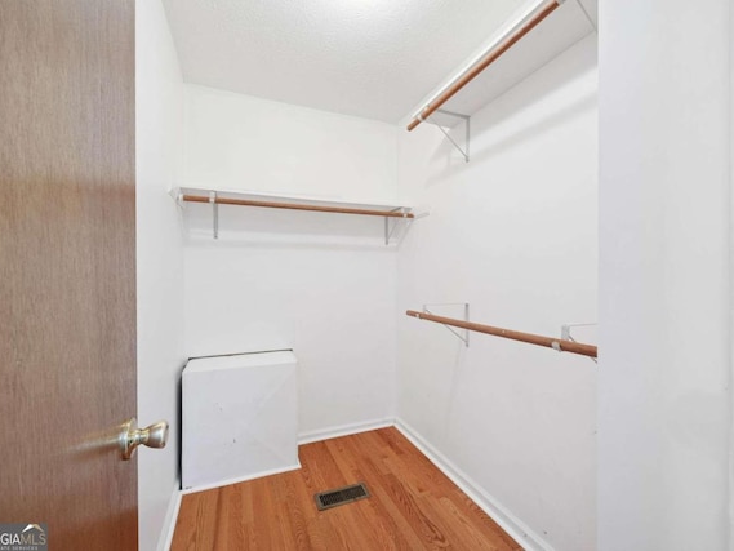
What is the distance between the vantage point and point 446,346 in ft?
6.73

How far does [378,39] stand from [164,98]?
111cm

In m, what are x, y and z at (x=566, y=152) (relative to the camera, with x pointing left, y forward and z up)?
(-0.83, 1.30, 0.51)

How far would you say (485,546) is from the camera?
1461 millimetres

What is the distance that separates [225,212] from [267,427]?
1443mm

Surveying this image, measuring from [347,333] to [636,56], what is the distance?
223 centimetres

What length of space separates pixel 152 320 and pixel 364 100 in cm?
192

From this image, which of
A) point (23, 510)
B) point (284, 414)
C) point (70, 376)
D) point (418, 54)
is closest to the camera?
point (23, 510)

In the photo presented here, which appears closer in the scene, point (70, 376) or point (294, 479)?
point (70, 376)

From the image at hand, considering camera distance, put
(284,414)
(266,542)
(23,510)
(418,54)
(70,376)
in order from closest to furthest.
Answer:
1. (23,510)
2. (70,376)
3. (266,542)
4. (418,54)
5. (284,414)

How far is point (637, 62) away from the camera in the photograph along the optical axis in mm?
564

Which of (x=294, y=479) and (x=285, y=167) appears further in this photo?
(x=285, y=167)

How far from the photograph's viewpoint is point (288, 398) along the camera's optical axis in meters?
2.11

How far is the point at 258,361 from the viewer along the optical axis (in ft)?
6.91

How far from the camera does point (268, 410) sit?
2.06m

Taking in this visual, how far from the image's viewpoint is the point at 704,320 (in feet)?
1.56

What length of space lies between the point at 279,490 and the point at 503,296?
1681mm

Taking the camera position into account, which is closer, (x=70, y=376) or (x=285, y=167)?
(x=70, y=376)

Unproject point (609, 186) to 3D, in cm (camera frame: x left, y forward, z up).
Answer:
(-48, 62, 18)

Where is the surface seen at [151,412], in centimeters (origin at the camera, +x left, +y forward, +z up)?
(85, 130, -54)

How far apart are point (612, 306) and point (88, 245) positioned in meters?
0.91

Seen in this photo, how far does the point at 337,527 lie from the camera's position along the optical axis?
158cm

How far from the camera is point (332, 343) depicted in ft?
8.14
